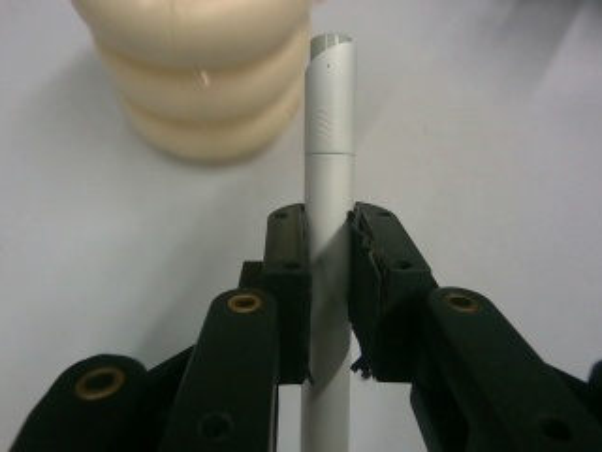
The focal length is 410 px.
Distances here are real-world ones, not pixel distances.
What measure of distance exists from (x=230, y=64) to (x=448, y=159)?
144 mm

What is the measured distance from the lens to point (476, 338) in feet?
0.205

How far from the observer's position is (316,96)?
8.5 cm

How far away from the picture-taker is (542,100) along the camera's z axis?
0.270 m

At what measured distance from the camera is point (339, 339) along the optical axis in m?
0.093

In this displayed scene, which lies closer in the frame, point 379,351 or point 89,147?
point 379,351

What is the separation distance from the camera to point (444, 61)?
27.7 cm

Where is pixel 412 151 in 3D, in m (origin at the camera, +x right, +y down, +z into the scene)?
(0.066, -0.044, 0.245)

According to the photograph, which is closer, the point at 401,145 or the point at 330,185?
the point at 330,185

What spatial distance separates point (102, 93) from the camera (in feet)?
0.800

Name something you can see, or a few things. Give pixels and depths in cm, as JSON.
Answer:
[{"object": "white pen", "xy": [326, 189], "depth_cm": 8.8}]

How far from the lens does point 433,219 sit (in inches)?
8.93

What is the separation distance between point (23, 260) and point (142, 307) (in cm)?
6.6

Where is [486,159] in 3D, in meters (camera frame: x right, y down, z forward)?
(0.111, -0.040, 0.247)

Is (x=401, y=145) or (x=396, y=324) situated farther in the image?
(x=401, y=145)

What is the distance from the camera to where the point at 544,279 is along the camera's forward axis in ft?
0.714

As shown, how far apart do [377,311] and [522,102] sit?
250mm

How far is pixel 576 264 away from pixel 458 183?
75 millimetres
